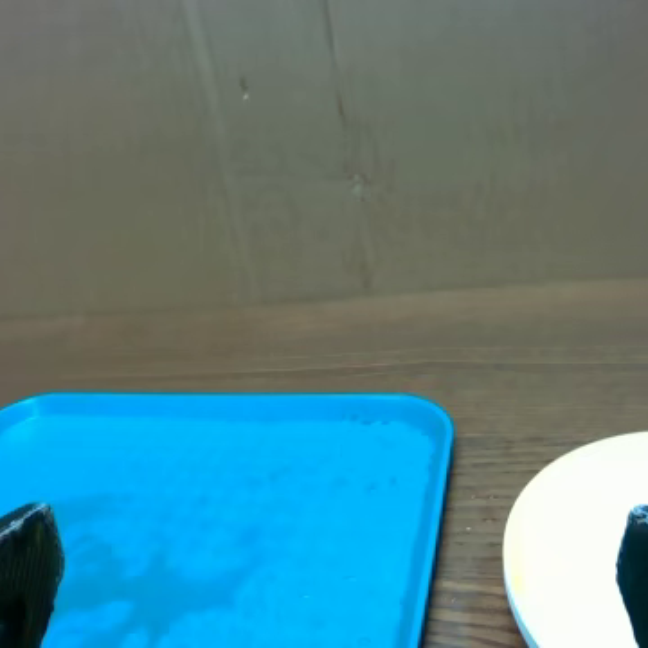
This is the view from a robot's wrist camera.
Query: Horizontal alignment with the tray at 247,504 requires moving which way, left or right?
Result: left
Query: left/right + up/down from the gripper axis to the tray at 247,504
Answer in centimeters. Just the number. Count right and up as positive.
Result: -5.9, -19.2
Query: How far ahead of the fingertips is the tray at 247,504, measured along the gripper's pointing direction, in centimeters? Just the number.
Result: 22.1
